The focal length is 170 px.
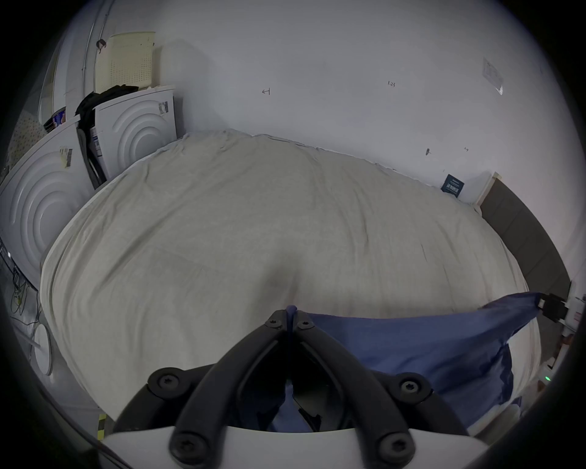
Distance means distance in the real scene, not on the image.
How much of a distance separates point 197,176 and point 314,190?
393 millimetres

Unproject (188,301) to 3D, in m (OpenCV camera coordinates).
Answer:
(-0.171, 0.108, 0.236)

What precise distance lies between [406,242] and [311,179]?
37.1 centimetres

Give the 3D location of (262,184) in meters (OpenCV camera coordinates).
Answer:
(-0.093, -0.156, 0.509)

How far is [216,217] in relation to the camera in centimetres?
37.9

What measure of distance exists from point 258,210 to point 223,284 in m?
0.208

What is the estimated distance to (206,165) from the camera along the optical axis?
1.857 ft

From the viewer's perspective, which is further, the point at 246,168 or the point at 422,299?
the point at 246,168

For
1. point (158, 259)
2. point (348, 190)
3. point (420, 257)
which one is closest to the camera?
point (158, 259)

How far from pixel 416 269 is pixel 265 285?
14.60 inches

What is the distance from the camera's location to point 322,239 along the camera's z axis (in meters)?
0.383

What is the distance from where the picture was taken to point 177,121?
0.669 metres

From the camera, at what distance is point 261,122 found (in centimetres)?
78.1

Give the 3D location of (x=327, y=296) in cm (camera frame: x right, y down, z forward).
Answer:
(5.9, 10.8, 28.9)

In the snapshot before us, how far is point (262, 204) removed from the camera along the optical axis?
437mm

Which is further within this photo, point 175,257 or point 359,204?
point 359,204

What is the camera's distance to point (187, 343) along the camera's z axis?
191 mm

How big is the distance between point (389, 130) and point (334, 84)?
1.174 feet

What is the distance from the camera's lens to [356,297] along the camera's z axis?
0.296 m

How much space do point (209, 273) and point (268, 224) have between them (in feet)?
0.551

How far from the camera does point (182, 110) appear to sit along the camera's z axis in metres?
0.626

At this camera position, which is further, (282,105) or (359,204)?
(282,105)

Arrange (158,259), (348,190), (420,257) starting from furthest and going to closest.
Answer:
(348,190)
(420,257)
(158,259)
